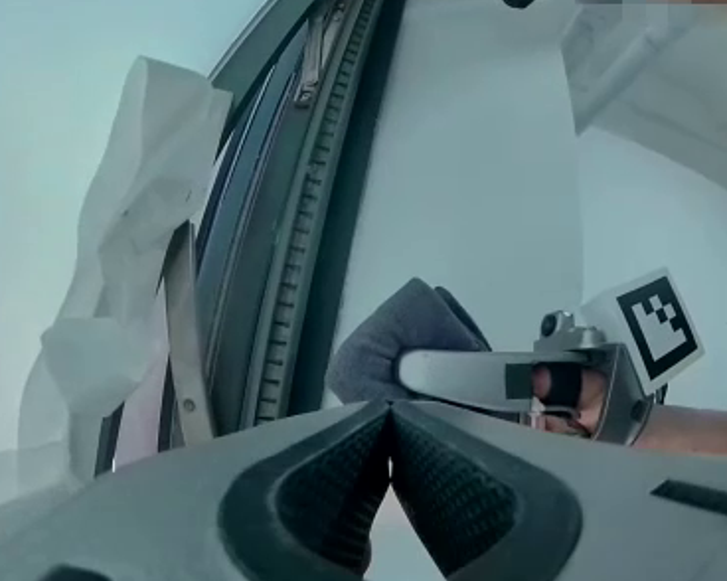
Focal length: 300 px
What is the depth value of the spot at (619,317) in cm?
about 13.5 centimetres
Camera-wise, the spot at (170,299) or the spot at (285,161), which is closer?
the spot at (170,299)
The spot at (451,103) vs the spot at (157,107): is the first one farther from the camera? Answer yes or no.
yes
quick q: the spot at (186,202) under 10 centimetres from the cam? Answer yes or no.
no
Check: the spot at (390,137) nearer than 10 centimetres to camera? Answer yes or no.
no
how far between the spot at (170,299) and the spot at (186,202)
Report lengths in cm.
about 8.6 centimetres
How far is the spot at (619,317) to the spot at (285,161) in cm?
about 30.7 centimetres
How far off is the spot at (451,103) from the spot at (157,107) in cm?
about 31.6 centimetres
